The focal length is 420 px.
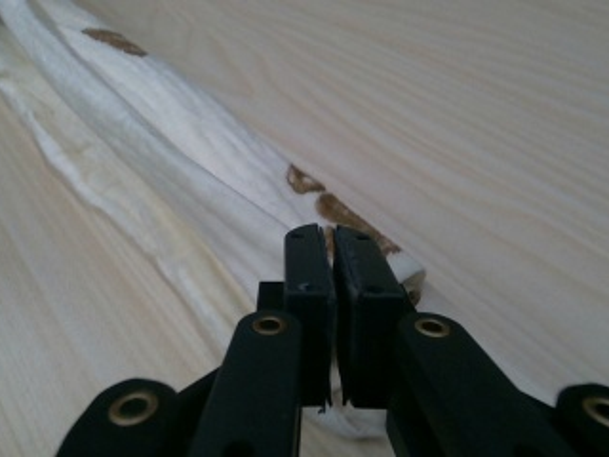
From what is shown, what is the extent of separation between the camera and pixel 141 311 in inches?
5.93

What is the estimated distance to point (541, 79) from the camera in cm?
21.7

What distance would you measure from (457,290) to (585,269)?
4.8cm

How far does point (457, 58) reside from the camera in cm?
23.0

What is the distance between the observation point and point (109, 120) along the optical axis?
19.0 centimetres

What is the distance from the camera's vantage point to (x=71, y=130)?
0.204 metres

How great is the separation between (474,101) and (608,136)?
0.194ft

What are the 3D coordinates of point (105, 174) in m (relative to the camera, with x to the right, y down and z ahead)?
(-0.092, -0.025, 0.187)

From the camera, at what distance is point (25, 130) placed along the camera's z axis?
0.210m

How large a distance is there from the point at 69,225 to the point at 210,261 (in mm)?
68

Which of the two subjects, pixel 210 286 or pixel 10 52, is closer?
pixel 210 286

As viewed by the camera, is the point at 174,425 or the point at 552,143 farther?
the point at 552,143

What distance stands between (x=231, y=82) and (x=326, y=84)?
2.05 inches

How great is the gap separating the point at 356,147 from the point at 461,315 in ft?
0.289

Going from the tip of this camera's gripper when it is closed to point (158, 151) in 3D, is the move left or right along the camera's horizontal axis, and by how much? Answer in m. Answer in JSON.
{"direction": "left", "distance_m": 0.067}

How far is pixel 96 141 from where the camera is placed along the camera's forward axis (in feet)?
0.650

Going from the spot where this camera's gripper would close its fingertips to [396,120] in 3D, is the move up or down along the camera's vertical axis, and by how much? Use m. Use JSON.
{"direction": "up", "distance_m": 0.059}

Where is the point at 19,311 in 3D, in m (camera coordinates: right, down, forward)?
(-0.109, 0.032, 0.152)

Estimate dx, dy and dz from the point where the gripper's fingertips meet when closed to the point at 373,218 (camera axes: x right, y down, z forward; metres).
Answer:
(0.025, -0.011, 0.059)

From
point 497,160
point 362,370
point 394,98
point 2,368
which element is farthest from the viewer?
point 394,98

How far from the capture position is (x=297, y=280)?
78mm

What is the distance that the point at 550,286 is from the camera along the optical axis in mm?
152

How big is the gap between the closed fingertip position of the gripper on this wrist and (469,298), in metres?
0.069

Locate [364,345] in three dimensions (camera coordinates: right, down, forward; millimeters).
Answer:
(11, 21, 74)

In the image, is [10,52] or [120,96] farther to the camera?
[10,52]

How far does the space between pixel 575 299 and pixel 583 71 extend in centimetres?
13.7

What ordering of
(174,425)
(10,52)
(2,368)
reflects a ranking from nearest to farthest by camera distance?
(174,425) < (2,368) < (10,52)
